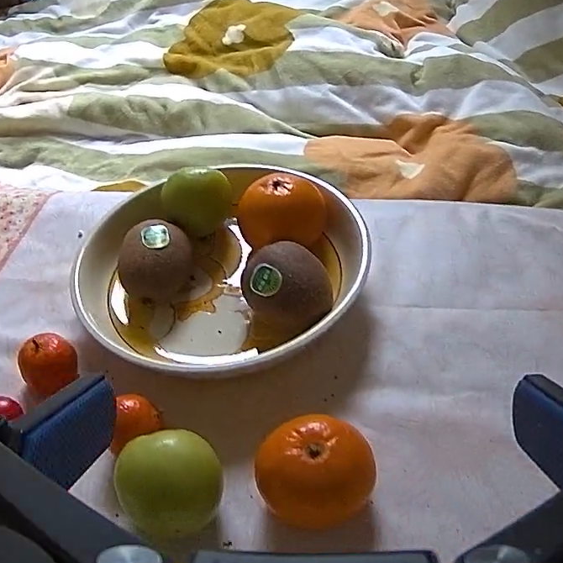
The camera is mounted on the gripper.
Which way would a fan aimed from the kiwi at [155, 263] at the orange at [313, 468] push the air, left or right as seen by the camera?
Right

When passing the kiwi over to the orange at [313, 468], does the object travel leftward in the photo?
No

